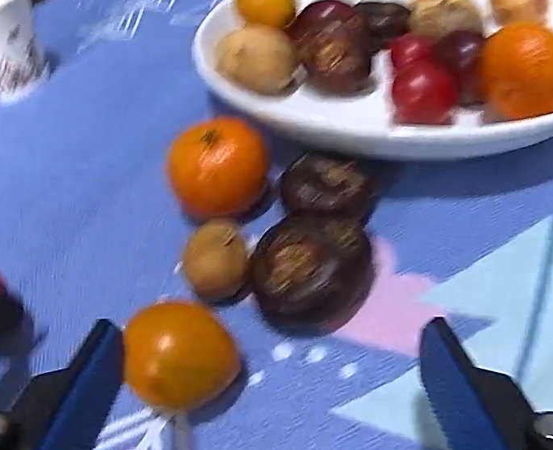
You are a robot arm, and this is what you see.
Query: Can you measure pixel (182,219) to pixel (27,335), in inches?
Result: 3.5in.
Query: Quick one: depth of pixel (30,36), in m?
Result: 0.339m.
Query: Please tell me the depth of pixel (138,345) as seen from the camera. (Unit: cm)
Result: 14.9cm.
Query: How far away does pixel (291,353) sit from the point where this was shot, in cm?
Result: 17.4cm.
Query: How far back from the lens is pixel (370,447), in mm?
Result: 146mm.
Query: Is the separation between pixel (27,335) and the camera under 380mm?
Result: Yes.
